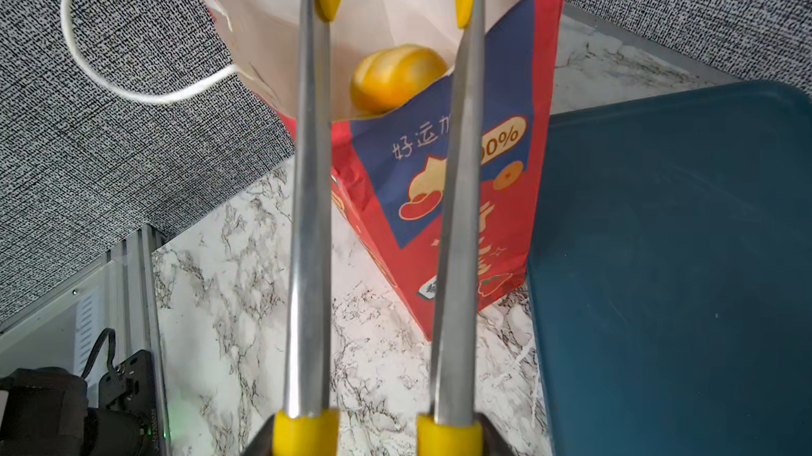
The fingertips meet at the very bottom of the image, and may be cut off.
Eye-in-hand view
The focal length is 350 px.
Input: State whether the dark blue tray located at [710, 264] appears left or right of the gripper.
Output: Right
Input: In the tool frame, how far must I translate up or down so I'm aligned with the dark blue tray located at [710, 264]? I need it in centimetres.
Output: Down: 6.5 centimetres
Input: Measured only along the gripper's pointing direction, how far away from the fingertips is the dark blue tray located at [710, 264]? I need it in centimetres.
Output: 19.7 centimetres
